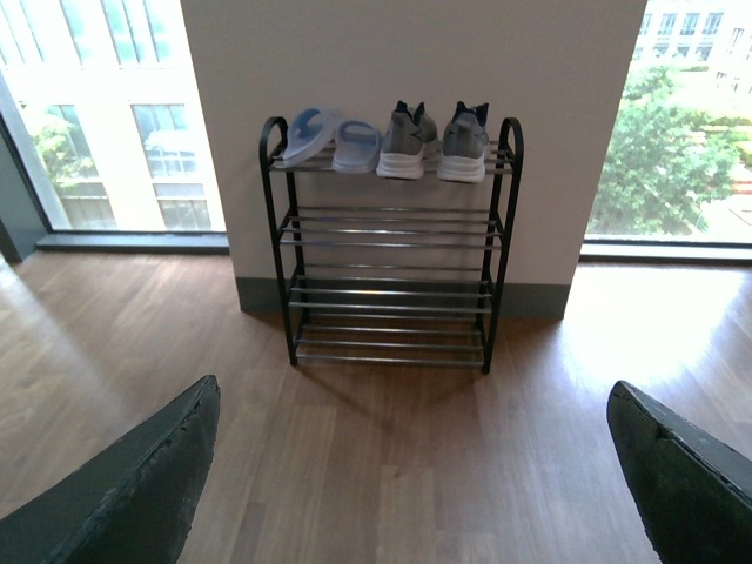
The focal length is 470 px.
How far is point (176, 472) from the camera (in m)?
0.081
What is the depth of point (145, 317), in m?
1.315
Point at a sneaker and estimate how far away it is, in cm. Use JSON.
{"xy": [411, 140], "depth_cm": 86.2}
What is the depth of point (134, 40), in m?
1.369
